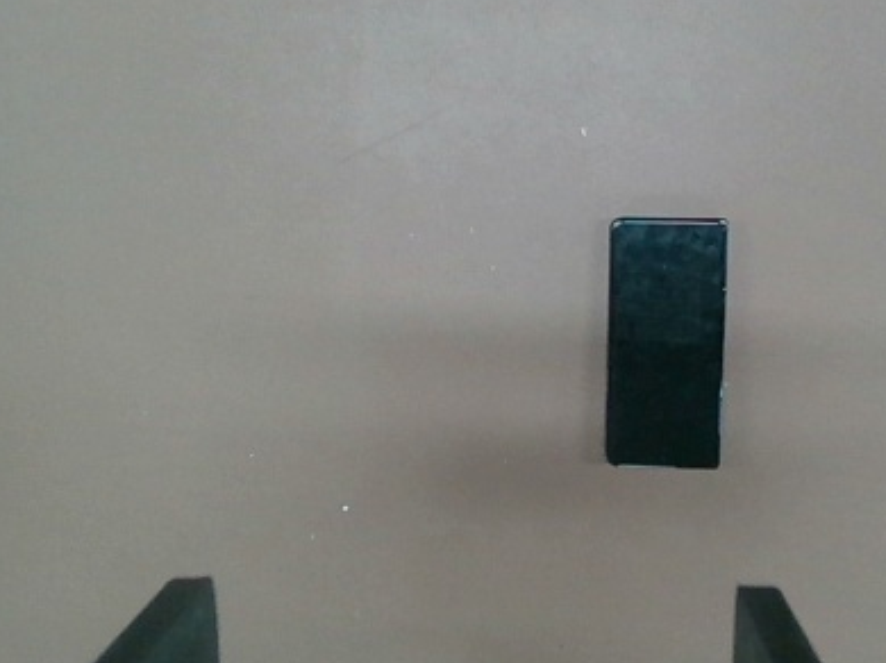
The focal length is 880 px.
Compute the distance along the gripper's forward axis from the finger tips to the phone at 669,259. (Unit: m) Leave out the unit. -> 0.381
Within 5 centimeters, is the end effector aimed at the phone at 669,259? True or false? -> false
